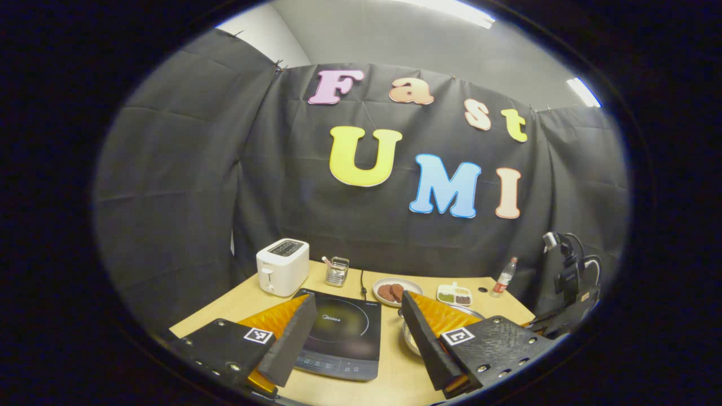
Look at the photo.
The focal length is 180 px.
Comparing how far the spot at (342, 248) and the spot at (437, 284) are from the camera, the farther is the spot at (342, 248).
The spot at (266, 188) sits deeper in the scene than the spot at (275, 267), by 40.1 centimeters.
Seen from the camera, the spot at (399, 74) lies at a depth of 78.3 centimeters.
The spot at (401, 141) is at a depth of 83.6 centimeters.
